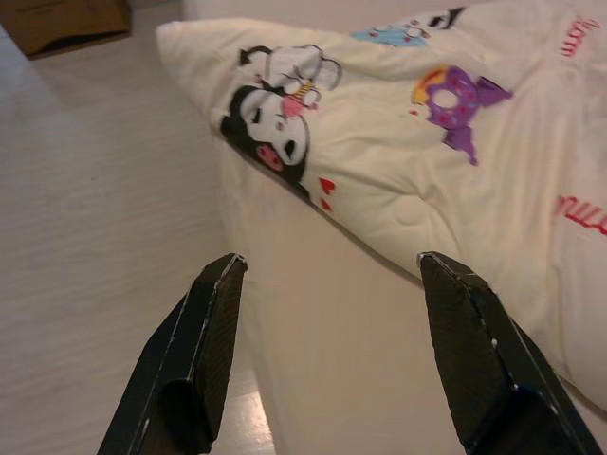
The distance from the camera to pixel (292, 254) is fifty-two centimetres.
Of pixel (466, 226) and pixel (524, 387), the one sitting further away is pixel (466, 226).
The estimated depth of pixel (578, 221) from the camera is thirty-six centimetres.
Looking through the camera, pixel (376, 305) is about forty-seven centimetres away.
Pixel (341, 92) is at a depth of forty-seven centimetres.
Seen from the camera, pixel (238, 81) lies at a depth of fifty-one centimetres.
